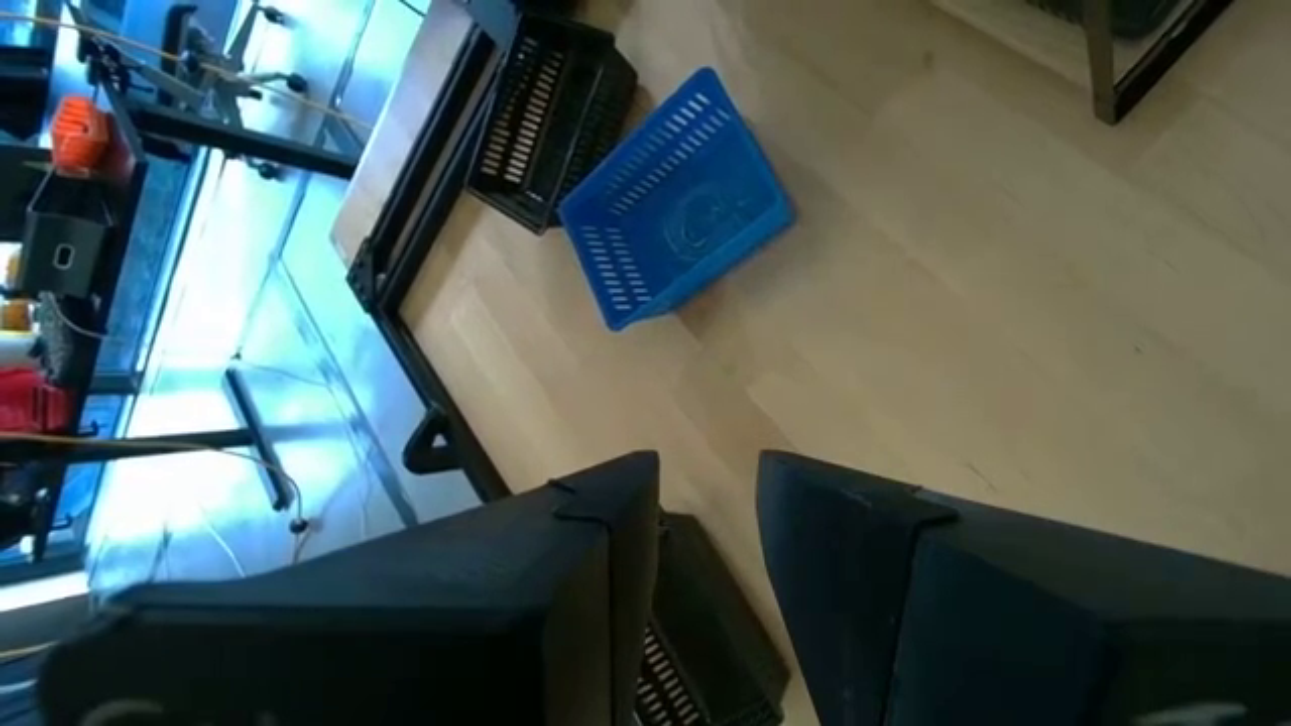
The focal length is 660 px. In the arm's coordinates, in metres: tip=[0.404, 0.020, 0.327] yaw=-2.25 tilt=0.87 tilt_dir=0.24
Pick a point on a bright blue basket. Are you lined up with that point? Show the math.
Bright blue basket: at (678, 204)
Going straight down, the gripper lands at: (1088, 465)
Gap right in the picture ≈ -0.247 m
Gap up in the picture ≈ 0.198 m
Picture right, in the arm's axes = (cos(yaw), sin(yaw)) = (cos(-2.25), sin(-2.25)) = (-0.628, -0.778)
Picture up, in the arm's axes = (-sin(yaw), cos(yaw)) = (0.778, -0.628)
Move = gap right * picture right + gap up * picture up = -0.247 * (-0.628, -0.778) + 0.198 * (0.778, -0.628) = (0.309, 0.068) m
Goal = tip + move = (0.404, 0.020) + (0.309, 0.068) = (0.713, 0.088) m
Length of the move = sqrt(0.309^2 + 0.068^2) = 0.316 m
Lined up (within 0.02 m)? 0.316 >= 0.02, so no
